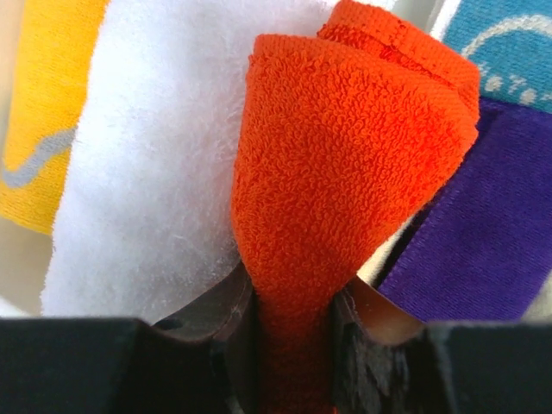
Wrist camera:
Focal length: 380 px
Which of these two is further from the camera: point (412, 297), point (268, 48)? point (412, 297)
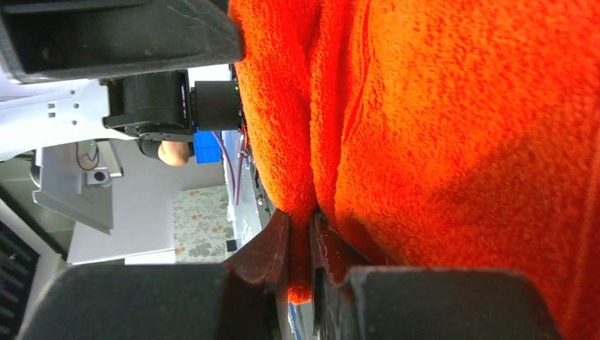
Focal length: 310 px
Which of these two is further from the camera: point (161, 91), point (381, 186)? point (161, 91)
